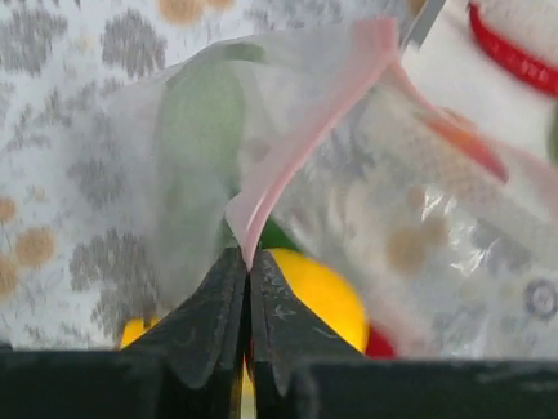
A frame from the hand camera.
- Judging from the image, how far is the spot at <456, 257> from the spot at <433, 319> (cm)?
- That's roughly 7 centimetres.
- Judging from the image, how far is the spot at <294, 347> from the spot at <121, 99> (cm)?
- That's roughly 43 centimetres.
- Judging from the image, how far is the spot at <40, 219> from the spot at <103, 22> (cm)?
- That's roughly 18 centimetres.
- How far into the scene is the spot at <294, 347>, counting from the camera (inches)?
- 3 inches or so.
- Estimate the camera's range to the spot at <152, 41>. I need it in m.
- About 0.49 metres from the camera.
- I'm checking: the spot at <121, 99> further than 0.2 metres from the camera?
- Yes.
